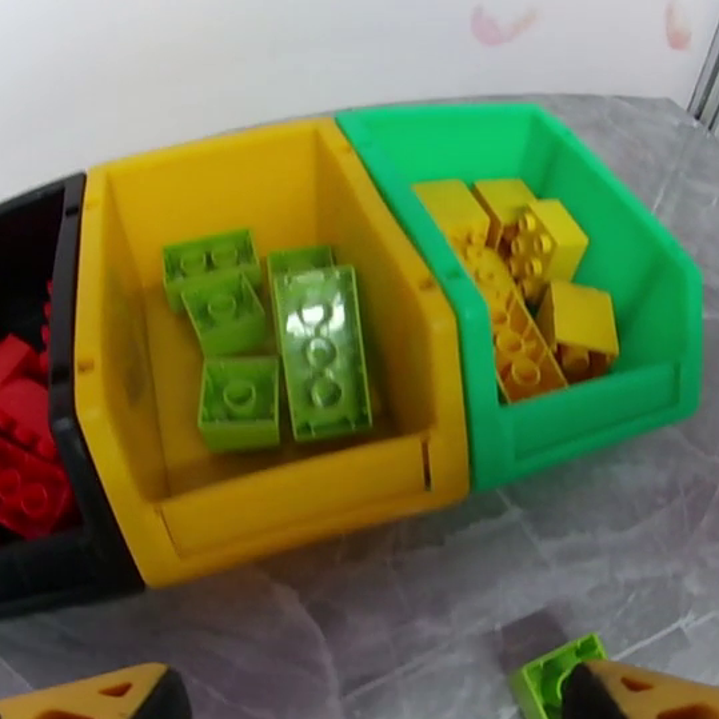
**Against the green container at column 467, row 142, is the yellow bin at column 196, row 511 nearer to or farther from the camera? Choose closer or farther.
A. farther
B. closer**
B.

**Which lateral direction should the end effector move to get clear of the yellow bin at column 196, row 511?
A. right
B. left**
A.

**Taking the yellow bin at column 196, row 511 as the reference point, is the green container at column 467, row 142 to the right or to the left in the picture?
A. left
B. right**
B.

